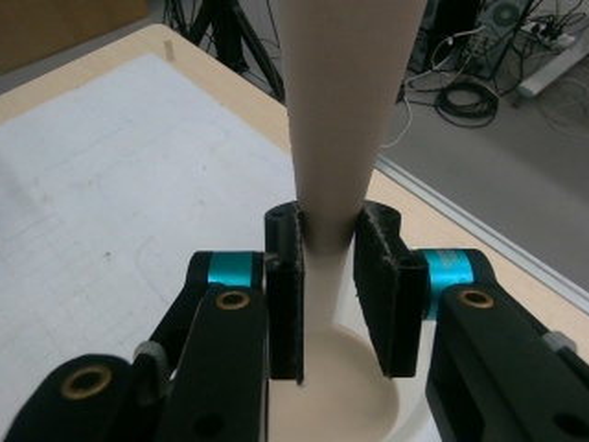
Give me the range from the camera to point (416, 127). Answer in m. -> Measured from the camera, point (416, 127) is 1.44 m away.
Which has the lower depth value, point (76, 214) or point (560, 26)? -> For point (76, 214) versus point (560, 26), closer to the camera is point (76, 214).
i need the depth for point (448, 186)
Answer in m. -> Point (448, 186) sits 1.29 m from the camera.
Tell me: point (523, 168) or point (8, 398), which is nearer the camera? -> Comparing point (523, 168) and point (8, 398), the smaller distance from the camera belongs to point (8, 398).
What's the distance between point (76, 214) and point (8, 398) (m)? -> The distance of point (76, 214) from point (8, 398) is about 0.21 m.
please estimate depth for point (212, 100)
Answer in m. -> From where the picture was taken, point (212, 100) is about 0.58 m away.
